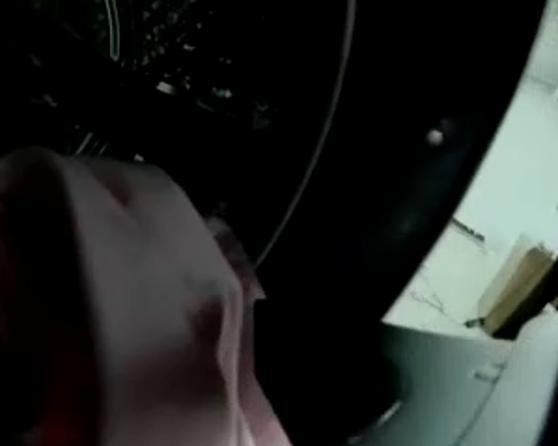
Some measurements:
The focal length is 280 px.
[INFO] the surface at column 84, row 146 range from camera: 15 in
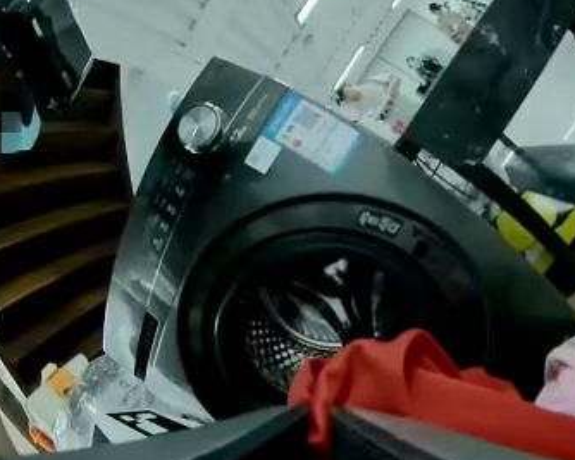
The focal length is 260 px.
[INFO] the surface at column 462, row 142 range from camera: 16 in
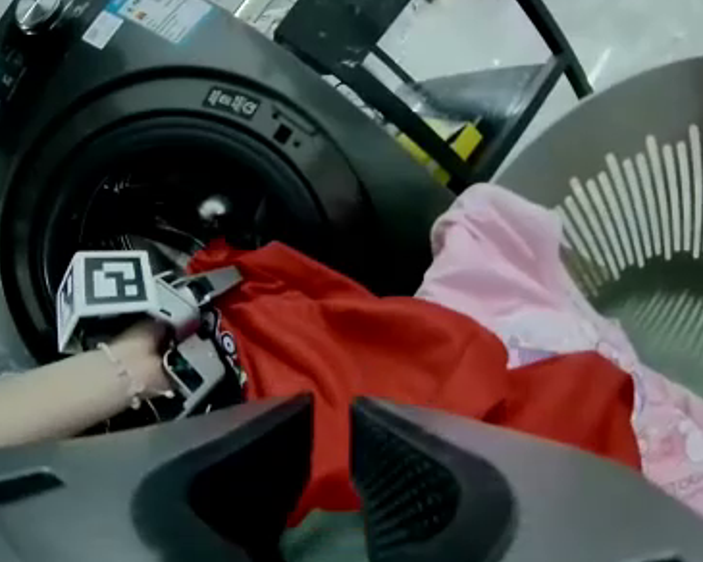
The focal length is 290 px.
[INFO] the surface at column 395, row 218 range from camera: 15 in
